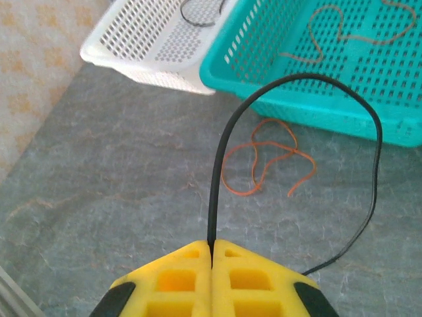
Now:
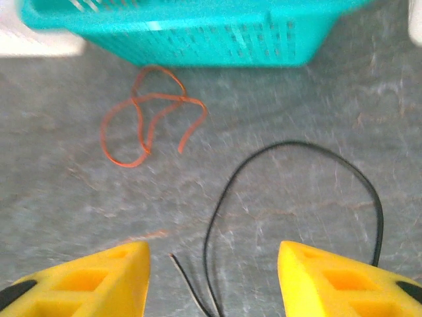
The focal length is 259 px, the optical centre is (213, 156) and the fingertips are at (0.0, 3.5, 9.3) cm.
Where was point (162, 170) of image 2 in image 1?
[266, 204]
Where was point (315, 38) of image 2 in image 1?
out of view
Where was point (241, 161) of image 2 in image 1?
[338, 216]
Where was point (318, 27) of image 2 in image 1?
out of view
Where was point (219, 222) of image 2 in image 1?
[309, 262]
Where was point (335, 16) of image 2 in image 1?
out of view
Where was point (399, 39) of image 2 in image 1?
out of view
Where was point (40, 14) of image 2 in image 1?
[216, 80]
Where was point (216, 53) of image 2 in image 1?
[335, 125]
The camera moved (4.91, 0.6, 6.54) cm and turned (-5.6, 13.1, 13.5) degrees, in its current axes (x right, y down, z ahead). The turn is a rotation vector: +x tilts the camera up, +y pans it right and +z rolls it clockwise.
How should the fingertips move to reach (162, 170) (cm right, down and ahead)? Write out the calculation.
Match in image 1: (266, 204)
Lens distortion: small
Without the rotation = (266, 204) rotated by (5.6, -13.1, -13.5) degrees = (213, 171)
Parallax in x = 213 − 162 = 51 px
Pixels from centre = 213 − 213 = 0 px
Depth = (focal length × move right − pixels from centre × move ahead) ÷ parallax = (259 × 4.91 − 0 × 6.54) ÷ 51 = (1271.69 − 0) ÷ 51 = 1271.69 ÷ 51 = 24.9 cm
Right of the camera = (x − centre x) × depth ÷ focal length = (162 − 213) × 24.9 ÷ 259 = -4.9 cm
Down from the camera = (y − centre y) × depth ÷ focal length = (170 − 156) × 24.9 ÷ 259 = 1.3 cm
Offset = (right, down, depth) − fingertips = (-4.9, 1.3, 24.9) − (0.0, 3.5, 9.3) = (-4.9, -2.2, 15.6) cm
Is that point where the fingertips would close? no
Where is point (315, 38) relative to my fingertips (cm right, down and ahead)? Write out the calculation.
Match in image 1: out of view, so can't triangulate
Depth by eye ≈ 18.3 cm
Right of the camera = (x − centre x) × depth ÷ focal length = (315 − 213) × 18.3 ÷ 259 = 7.2 cm
Down from the camera = (y − centre y) × depth ÷ focal length = (38 − 156) × 18.3 ÷ 259 = -8.3 cm
Offset = (right, down, depth) − fingertips = (7.2, -8.3, 18.3) − (0.0, 3.5, 9.3) = (7.2, -11.8, 9.0) cm
Is that point where the fingertips would close? no
